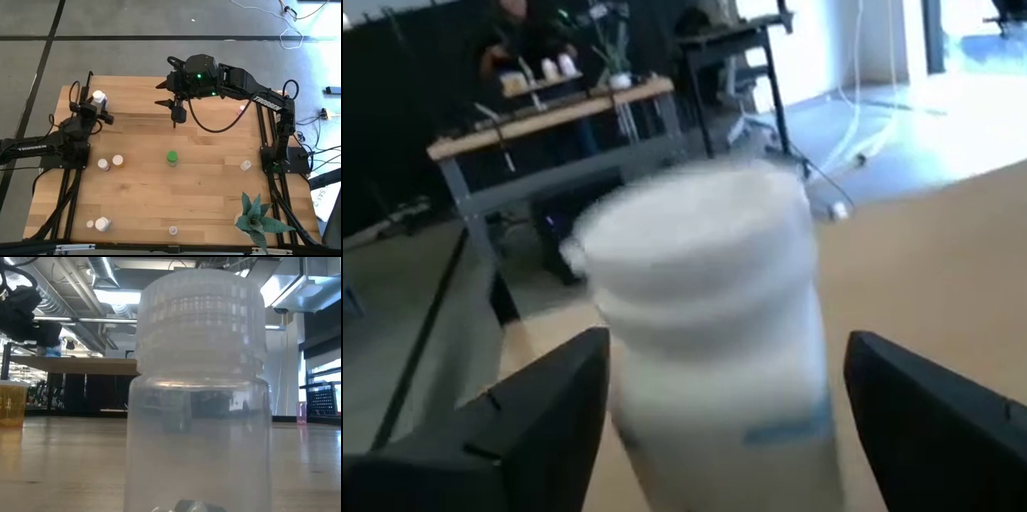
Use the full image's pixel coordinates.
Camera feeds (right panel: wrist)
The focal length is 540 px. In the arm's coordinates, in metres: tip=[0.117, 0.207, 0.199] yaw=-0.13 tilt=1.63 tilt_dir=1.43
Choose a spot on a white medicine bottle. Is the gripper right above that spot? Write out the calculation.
White medicine bottle: at (711, 342)
Going straight down, the gripper lands at: (731, 357)
Gap right in the picture ≈ -0.002 m
Gap up in the picture ≈ -0.020 m, ignoring height (the point only appears above the landing spot because of the viewpoint)
Picture right, in the arm's axes = (cos(yaw), sin(yaw)) = (cos(-0.13), sin(-0.13)) = (0.992, -0.130)
Picture up, in the arm's axes = (-sin(yaw), cos(yaw)) = (0.130, 0.992)
Move = gap right × picture right + gap up × picture up = -0.002 × (0.992, -0.130) + (-0.020) × (0.130, 0.992) = (-0.005, -0.020) m
Target = tip + move = (0.117, 0.207) + (-0.005, -0.020) = (0.112, 0.187) m
Distance to move = √((-0.005)² + (-0.020)²) = 0.021 m
Lined up (within 0.02 m)? 0.021 ≥ 0.02, so no
